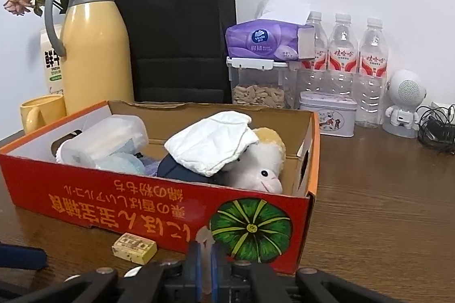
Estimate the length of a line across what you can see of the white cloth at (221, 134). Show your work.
Actual size ≈ 7.8 cm
Endpoints: (180, 164), (249, 116)
Size in the image = √((249 - 180)² + (164 - 116)²) = 84 px
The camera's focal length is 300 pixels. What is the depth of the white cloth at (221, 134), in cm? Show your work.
Distance = focal length × actual size / size in the image = 300 × 7.8 / 84 = 27.9 cm
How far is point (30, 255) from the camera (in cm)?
20.6
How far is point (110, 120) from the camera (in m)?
0.341
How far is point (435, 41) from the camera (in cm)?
44.6
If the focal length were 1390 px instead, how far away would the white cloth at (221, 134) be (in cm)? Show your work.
Distance = focal length × actual size / size in the image = 1390 × 7.8 / 84 = 129.1 cm
